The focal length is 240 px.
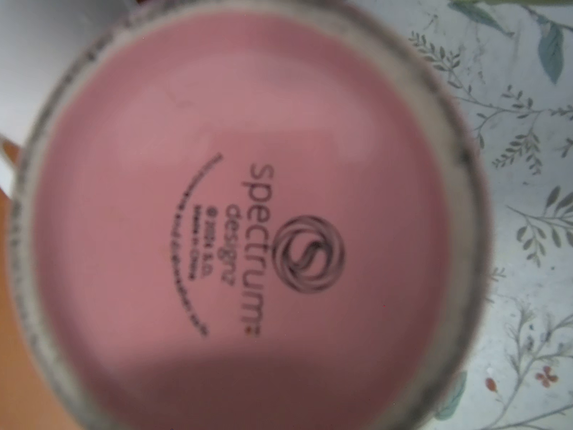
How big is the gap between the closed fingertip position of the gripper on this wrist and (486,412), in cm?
16.9

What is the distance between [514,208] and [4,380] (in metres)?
0.350

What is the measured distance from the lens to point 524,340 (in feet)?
0.562

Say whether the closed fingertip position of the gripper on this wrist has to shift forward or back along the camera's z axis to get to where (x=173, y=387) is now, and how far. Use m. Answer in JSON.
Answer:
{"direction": "back", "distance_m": 0.062}

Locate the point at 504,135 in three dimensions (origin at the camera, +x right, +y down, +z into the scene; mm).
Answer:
(133, -46, 168)

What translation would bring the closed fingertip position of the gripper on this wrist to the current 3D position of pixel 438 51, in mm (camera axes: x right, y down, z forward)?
(108, -145, 70)

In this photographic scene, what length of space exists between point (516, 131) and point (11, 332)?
0.351 metres

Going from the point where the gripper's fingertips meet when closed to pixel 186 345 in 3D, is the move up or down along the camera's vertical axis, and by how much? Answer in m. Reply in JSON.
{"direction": "up", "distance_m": 0.031}

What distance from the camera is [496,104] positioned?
0.168 m

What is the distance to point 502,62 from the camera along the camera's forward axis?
0.167 metres

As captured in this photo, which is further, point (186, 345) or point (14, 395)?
point (14, 395)

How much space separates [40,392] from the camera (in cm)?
14.4

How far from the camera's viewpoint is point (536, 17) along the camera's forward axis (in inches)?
6.63

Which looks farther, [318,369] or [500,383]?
[500,383]

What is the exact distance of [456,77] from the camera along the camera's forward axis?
16.5cm

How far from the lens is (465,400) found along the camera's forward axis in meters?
0.169

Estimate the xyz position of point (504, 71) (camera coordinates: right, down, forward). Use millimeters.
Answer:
(133, -83, 167)

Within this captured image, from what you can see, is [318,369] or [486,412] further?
[486,412]

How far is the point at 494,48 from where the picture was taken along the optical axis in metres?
0.167

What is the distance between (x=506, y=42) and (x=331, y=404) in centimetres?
22.3

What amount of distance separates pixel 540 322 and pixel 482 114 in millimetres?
125

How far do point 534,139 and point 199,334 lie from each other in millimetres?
220

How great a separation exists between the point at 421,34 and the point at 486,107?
5.9 centimetres

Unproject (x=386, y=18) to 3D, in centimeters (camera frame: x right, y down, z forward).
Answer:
(6.3, -11.8, 16.1)

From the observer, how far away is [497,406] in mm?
171
